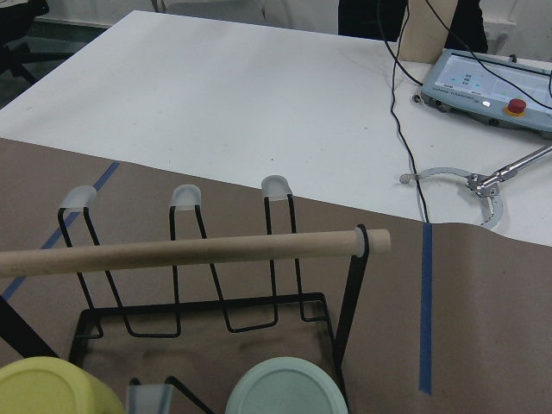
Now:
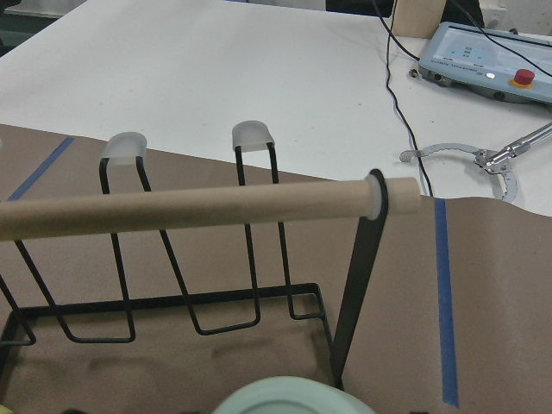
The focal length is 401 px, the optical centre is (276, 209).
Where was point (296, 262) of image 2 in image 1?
[306, 275]
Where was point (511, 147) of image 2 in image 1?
[500, 172]
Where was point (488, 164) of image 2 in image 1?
[478, 187]
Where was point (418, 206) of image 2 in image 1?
[389, 249]
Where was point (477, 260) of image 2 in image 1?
[455, 276]
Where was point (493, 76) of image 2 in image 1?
[489, 104]
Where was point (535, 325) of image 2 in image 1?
[498, 332]
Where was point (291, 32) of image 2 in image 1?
[305, 56]
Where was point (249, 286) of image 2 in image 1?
[270, 294]
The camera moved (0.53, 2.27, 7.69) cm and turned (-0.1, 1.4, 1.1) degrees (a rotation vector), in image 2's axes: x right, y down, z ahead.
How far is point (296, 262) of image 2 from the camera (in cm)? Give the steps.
In image 1: (306, 275)
Lens distortion: small
Without the rotation = (306, 275) rotated by (0.1, -1.4, -1.1) degrees = (297, 274)
Disparity in y = 274 - 262 = 12 px
Pixels from centre = 274 - 209 = 65 px
Depth = (focal length * move down - pixels from centre * move ahead) / disparity = (401 * 2.27 - 65 * 7.69) / 12 = (910.27 - 499.85) / 12 = 410.42 / 12 = 34.2 cm
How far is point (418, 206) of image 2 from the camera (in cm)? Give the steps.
In image 1: (389, 249)
Lens distortion: small
Without the rotation = (389, 249) rotated by (0.1, -1.4, -1.1) degrees = (379, 246)
Disparity in y = 246 - 206 = 40 px
Pixels from centre = 246 - 209 = 37 px
Depth = (focal length * move down - pixels from centre * move ahead) / disparity = (401 * 2.27 - 37 * 7.69) / 40 = (910.27 - 284.53) / 40 = 625.74 / 40 = 15.6 cm
